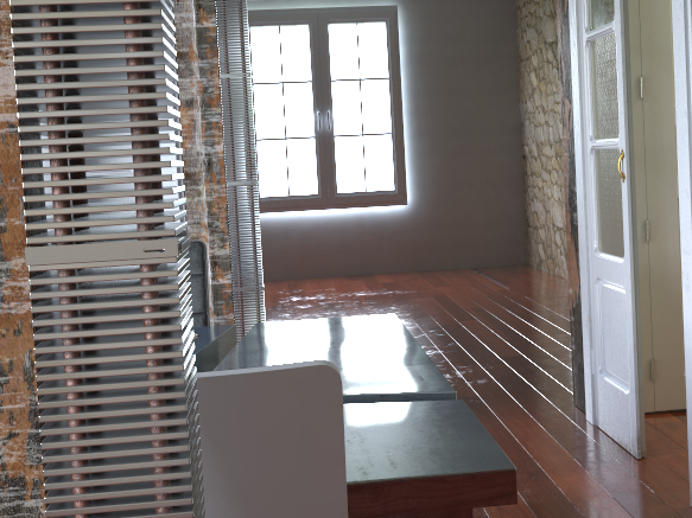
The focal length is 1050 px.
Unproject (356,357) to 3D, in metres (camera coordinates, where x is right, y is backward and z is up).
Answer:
(0.03, -2.63, -0.24)

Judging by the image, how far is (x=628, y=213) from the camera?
12.3 ft

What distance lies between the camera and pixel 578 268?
4498mm

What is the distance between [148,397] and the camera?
83 cm

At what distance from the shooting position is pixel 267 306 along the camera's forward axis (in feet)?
28.4

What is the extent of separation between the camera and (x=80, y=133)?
0.87 m

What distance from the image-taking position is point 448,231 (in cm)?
1065

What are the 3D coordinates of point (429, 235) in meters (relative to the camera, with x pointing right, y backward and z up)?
(0.85, -10.64, 0.24)

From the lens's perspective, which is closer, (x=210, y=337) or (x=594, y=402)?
(x=210, y=337)

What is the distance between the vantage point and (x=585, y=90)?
13.6 feet

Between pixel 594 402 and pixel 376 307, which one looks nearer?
pixel 594 402

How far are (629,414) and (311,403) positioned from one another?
2.90 meters

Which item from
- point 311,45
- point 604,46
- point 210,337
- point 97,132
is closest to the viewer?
point 97,132

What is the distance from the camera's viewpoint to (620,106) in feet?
12.3

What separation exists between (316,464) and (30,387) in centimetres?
48

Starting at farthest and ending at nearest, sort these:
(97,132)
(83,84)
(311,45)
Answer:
(311,45)
(97,132)
(83,84)

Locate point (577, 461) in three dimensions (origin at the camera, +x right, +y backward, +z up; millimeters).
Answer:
(854, -3864, -748)

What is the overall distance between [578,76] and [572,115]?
252 millimetres

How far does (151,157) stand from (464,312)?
690 centimetres

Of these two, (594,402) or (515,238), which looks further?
(515,238)

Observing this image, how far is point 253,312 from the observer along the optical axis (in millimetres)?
3959

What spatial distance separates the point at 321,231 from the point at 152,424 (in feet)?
32.0

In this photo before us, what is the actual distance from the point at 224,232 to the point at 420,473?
2.43 meters
